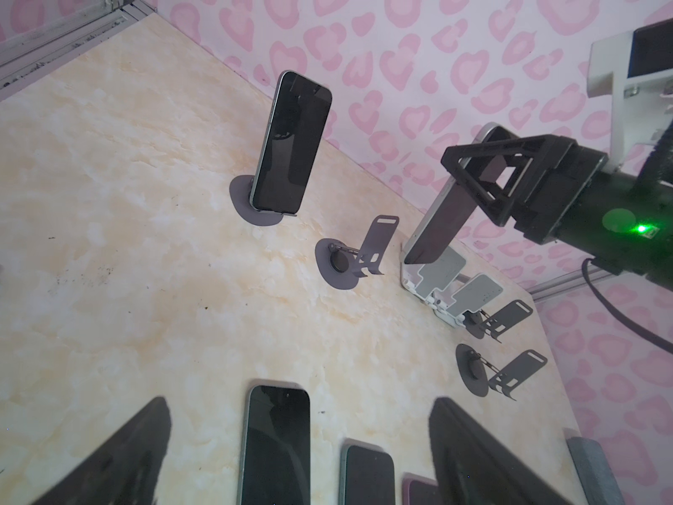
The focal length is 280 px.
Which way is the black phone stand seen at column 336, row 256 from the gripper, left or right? Right
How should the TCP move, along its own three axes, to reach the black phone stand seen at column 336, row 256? Right 2.2in, down 4.6in, forward 12.8in
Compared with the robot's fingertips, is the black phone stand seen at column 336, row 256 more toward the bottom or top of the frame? Top
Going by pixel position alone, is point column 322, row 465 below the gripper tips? Yes
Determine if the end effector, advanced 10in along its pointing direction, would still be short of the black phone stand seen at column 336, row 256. Yes
